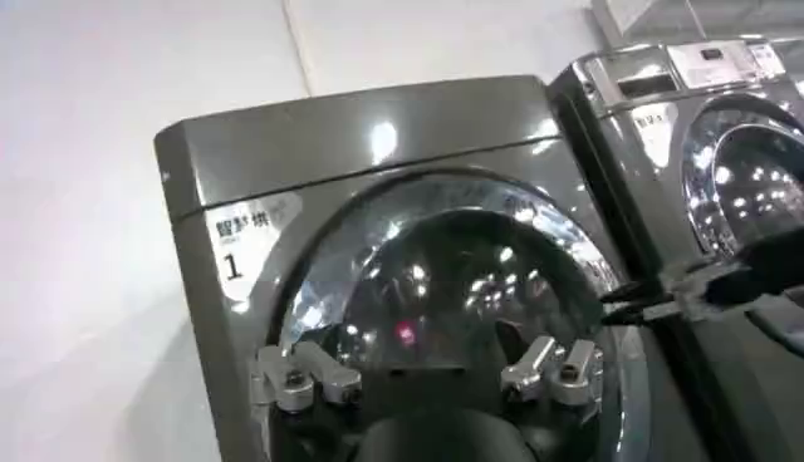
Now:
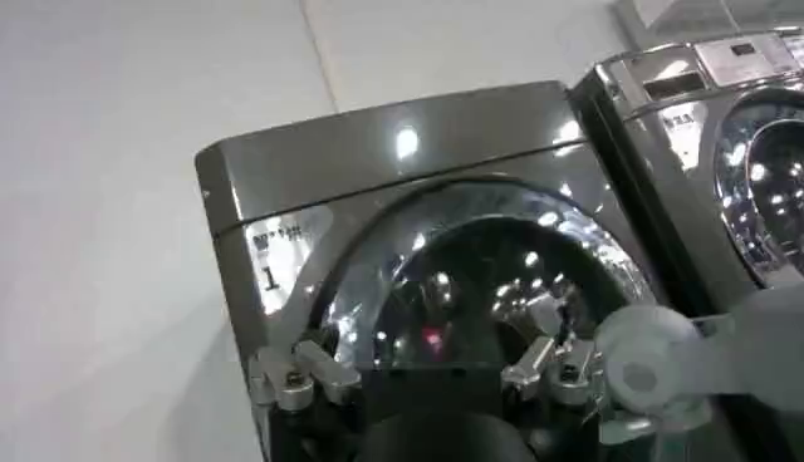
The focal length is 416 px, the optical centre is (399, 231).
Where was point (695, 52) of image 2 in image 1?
[667, 54]
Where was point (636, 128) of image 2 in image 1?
[610, 126]
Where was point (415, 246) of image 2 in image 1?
[387, 237]
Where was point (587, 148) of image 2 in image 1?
[562, 145]
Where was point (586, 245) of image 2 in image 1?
[560, 242]
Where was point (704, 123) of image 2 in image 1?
[674, 124]
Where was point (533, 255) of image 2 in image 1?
[508, 250]
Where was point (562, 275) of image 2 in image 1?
[535, 272]
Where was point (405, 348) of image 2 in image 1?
[375, 342]
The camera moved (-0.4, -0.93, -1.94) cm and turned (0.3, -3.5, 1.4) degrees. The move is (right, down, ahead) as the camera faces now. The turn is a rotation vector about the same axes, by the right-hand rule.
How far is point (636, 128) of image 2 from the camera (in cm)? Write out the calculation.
Match in image 1: (610, 126)
Lens distortion: small
With the camera's turn undone = (610, 126) rotated by (-0.3, 3.5, -1.4) degrees = (640, 119)
Shift in y = 119 - 128 = -9 px, too small to triangulate
Estimated depth ≈ 76.0 cm
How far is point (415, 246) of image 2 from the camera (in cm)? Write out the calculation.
Match in image 1: (387, 237)
Lens distortion: small
With the camera's turn undone = (387, 237) rotated by (-0.3, 3.5, -1.4) degrees = (413, 239)
Shift in y = 239 - 246 = -7 px, too small to triangulate
Estimated depth ≈ 57.0 cm
